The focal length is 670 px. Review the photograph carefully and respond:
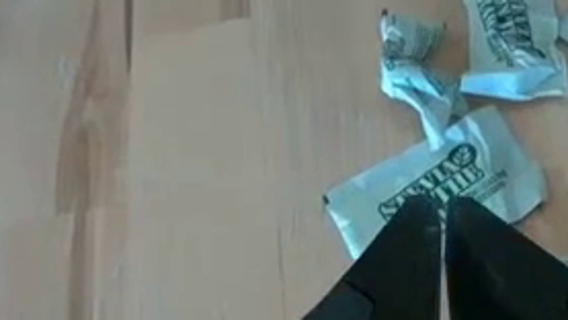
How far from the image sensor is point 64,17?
0.255 m

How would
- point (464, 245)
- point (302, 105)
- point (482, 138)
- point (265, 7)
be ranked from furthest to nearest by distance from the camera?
point (265, 7), point (302, 105), point (482, 138), point (464, 245)

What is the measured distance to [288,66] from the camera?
22.2 centimetres

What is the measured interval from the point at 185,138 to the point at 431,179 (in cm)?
8.0

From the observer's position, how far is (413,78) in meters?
0.190

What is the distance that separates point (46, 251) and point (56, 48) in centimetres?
7.7

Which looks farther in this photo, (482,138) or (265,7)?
(265,7)

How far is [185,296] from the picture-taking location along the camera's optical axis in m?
0.195

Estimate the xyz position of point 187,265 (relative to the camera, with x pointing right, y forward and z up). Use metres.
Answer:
(-0.027, 0.199, -0.030)

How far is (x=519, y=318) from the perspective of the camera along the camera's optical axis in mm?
65

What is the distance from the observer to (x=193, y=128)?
220mm

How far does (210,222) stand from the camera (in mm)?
203

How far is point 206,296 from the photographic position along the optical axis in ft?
0.635

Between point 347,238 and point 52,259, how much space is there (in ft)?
0.291

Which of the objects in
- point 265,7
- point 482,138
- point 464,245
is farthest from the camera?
point 265,7

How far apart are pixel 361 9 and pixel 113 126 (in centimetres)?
9.1

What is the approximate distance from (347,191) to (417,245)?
0.111m

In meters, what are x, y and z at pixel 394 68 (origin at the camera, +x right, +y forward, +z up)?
(0.033, 0.192, 0.027)

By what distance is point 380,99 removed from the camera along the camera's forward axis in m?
0.209

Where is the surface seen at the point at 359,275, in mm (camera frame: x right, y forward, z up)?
(9, 77, -13)

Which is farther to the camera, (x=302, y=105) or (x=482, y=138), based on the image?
(x=302, y=105)

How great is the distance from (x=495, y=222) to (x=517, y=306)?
2.6 cm

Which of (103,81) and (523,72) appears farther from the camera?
(103,81)
